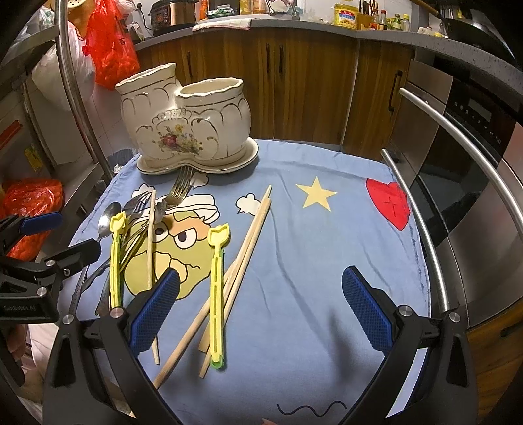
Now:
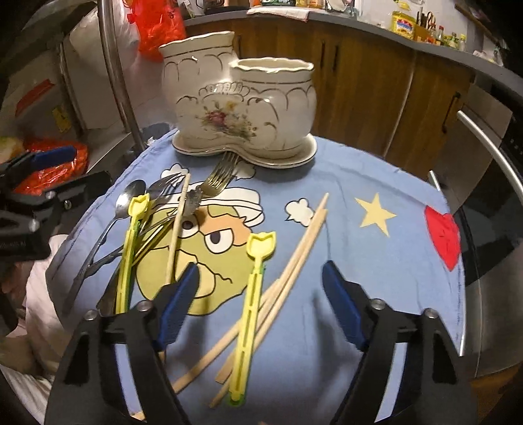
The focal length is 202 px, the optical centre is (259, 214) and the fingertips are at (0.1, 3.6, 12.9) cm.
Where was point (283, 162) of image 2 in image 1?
[230, 166]
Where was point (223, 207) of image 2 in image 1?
[185, 212]
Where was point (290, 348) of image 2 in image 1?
[255, 313]
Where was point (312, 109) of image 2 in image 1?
[247, 118]
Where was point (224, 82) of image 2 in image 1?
[171, 109]
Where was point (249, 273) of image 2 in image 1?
[212, 258]
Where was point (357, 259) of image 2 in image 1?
[303, 234]
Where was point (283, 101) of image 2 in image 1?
[219, 117]
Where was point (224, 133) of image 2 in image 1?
[178, 152]
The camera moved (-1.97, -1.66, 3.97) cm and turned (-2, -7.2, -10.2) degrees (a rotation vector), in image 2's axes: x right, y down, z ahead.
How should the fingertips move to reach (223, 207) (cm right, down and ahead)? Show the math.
In image 1: (185, 212)
Lens distortion: too large to triangulate
Depth by eye ≈ 19.6 cm
Right of the camera = (x - centre x) × depth / focal length = (223 - 259) × 19.6 / 202 = -3.5 cm
Down from the camera = (y - centre y) × depth / focal length = (207 - 214) × 19.6 / 202 = -0.7 cm
From the fingertips = (right, down, depth) - fingertips = (-3.5, -0.7, 19.6) - (0.1, 3.6, 12.9) = (-3.6, -4.3, 6.7) cm
Between the fingers? no
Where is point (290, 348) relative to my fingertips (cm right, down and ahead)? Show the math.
In image 1: (255, 313)
Lens distortion: too large to triangulate
Depth by eye ≈ 11.6 cm
Right of the camera ≈ 2.2 cm
Down from the camera ≈ 9.3 cm
From the fingertips = (right, down, depth) - fingertips = (2.2, 9.3, 11.6) - (0.1, 3.6, 12.9) = (2.1, 5.7, -1.3) cm
Between the fingers? no
